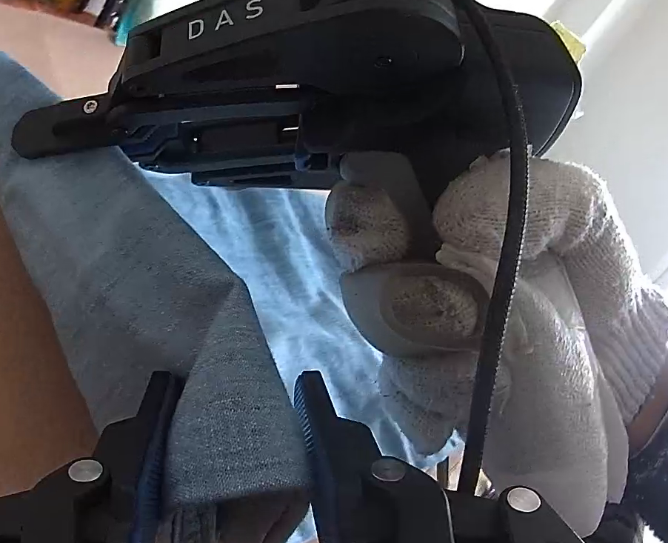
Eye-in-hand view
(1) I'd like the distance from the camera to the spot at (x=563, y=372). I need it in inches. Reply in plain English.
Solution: Its depth is about 4.4 inches.
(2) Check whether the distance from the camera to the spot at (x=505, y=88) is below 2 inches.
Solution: nope
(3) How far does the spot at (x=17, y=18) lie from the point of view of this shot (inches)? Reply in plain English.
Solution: Close to 13.2 inches.
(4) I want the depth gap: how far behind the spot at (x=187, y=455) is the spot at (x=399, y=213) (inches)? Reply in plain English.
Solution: That's about 1.3 inches.
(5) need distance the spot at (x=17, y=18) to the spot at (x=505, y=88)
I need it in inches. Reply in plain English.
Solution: Just about 19.3 inches.
